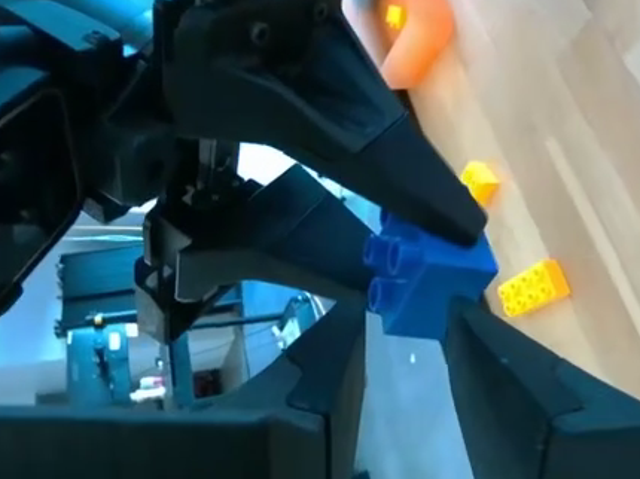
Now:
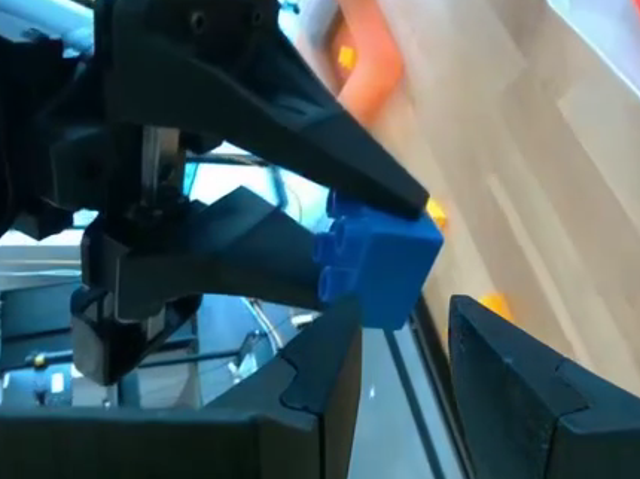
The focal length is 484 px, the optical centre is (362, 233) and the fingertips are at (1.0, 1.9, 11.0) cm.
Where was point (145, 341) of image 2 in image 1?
[199, 310]
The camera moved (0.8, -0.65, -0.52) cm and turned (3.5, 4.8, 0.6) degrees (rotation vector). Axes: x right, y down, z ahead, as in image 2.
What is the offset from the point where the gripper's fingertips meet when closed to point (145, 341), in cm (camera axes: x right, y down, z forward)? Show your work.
In image 1: (199, 310)
Lens distortion: too large to triangulate
Estimated depth ≈ 18.2 cm
Right of the camera = (x - centre x) × depth / focal length = (145 - 362) × 18.2 / 484 = -8.2 cm
Down from the camera = (y - centre y) × depth / focal length = (341 - 233) × 18.2 / 484 = 4.1 cm
Offset = (right, down, depth) - fingertips = (-8.2, 4.1, 18.2) - (1.0, 1.9, 11.0) = (-9.2, 2.2, 7.2) cm
Between the fingers? no
